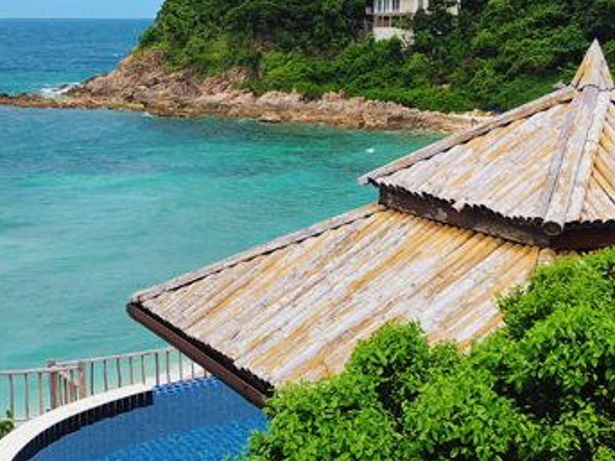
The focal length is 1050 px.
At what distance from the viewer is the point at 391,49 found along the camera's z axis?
70556 millimetres

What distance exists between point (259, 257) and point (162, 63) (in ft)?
233

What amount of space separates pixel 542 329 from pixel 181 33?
75.0 metres

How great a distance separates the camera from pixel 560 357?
559 centimetres

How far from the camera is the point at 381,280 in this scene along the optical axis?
29.4ft

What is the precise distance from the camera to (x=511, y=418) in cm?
555

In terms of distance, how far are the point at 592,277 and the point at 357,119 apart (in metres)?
59.0

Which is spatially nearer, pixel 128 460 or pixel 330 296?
pixel 330 296

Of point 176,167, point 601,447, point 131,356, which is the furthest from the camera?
point 176,167

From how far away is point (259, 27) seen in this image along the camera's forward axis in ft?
243

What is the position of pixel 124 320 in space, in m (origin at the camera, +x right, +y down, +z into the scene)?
(-5.12, 2.51, 29.18)

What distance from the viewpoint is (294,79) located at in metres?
71.1

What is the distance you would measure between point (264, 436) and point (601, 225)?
349 centimetres

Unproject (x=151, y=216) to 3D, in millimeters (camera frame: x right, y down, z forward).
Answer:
(-6420, -577, 43085)

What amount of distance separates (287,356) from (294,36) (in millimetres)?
66529

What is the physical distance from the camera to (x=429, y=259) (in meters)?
8.89

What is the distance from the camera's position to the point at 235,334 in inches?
354

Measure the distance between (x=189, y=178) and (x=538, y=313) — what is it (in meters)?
45.1

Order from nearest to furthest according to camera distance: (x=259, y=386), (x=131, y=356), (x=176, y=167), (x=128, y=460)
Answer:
(x=259, y=386) → (x=128, y=460) → (x=131, y=356) → (x=176, y=167)

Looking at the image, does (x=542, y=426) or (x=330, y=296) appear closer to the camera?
(x=542, y=426)

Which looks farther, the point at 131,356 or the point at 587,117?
the point at 131,356

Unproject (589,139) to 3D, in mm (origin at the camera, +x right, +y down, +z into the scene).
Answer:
(2386, -771, 9015)

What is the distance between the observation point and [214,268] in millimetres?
10334
